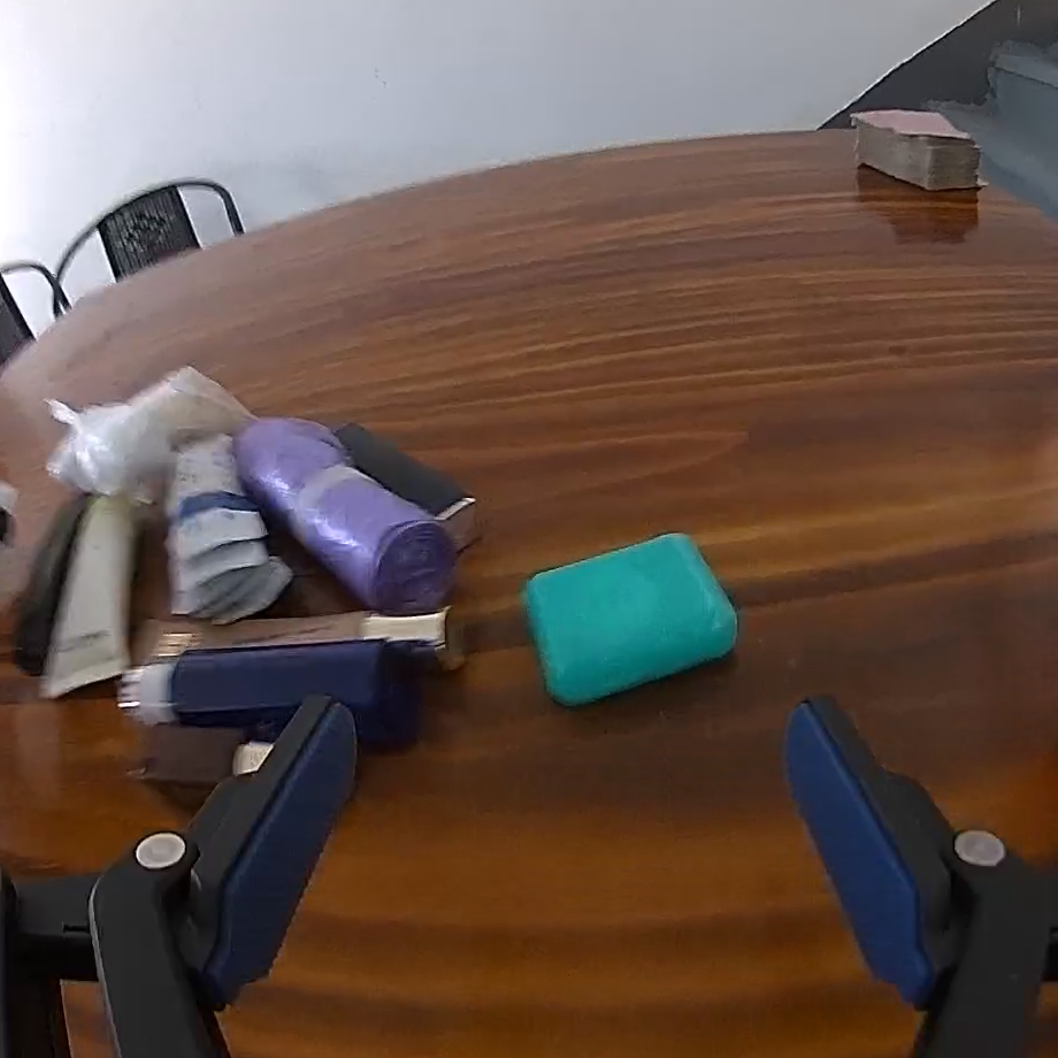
Since the purple roll won't move, the teal soap-like block at (633, 613) must go to the left in the image to meet it.
Since the cream tube won't move, the purple roll must go to the left in the image to meet it.
